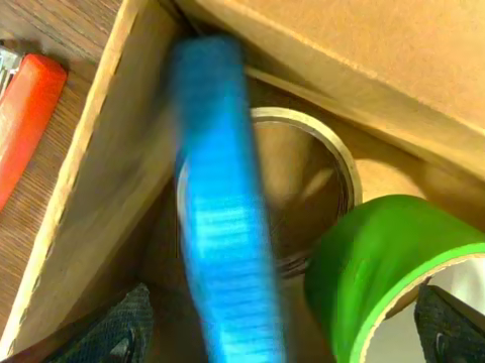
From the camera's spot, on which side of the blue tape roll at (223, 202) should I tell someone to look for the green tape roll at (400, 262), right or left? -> right
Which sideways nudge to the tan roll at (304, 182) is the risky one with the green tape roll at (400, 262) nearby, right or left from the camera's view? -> right
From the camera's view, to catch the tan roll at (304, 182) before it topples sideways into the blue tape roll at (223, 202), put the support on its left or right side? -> left
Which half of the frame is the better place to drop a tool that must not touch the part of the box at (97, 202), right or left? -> right
